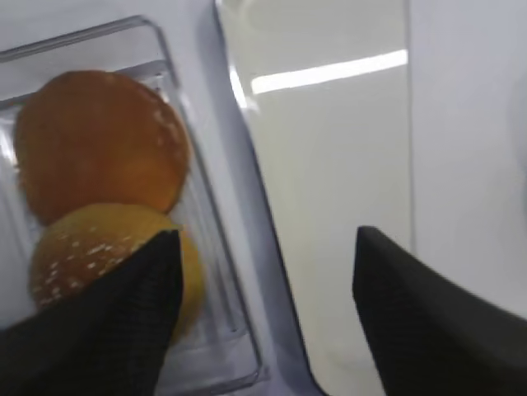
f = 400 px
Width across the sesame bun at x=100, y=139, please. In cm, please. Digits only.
9.0
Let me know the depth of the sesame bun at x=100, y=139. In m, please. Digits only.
0.218
